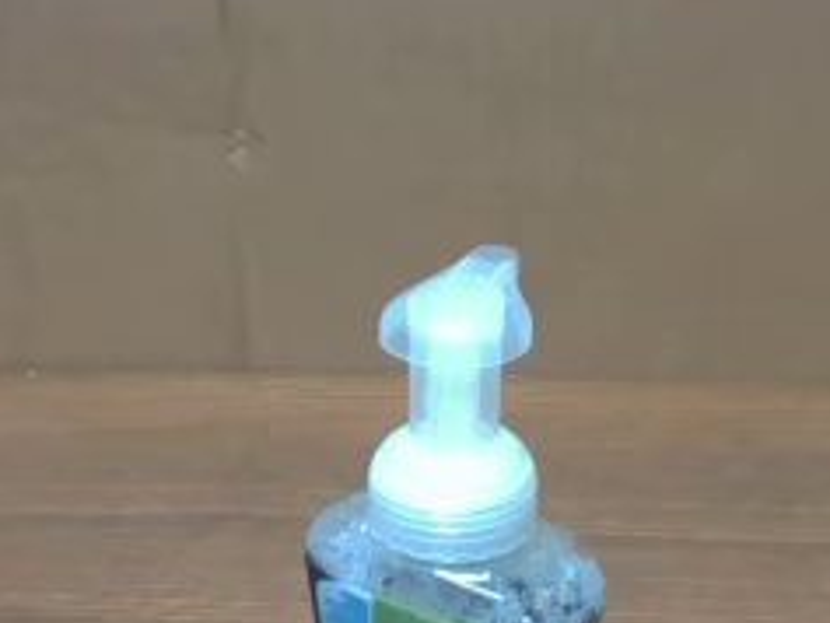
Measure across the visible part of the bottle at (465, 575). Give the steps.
Physical span ≈ 7.5 cm
Edge pixels: (309, 575), (600, 575)
Apparent span = 600 − 309 = 291 px
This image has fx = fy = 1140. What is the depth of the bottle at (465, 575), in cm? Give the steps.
Depth = focal length × physical span ÷ apparent span = 1140 × 7.5 ÷ 291 = 29.4 cm
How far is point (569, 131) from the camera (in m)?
0.576
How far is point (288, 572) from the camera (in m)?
0.460
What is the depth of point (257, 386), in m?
0.621
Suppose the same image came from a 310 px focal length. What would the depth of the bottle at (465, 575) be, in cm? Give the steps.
Depth = focal length × physical span ÷ apparent span = 310 × 7.5 ÷ 291 = 8.0 cm
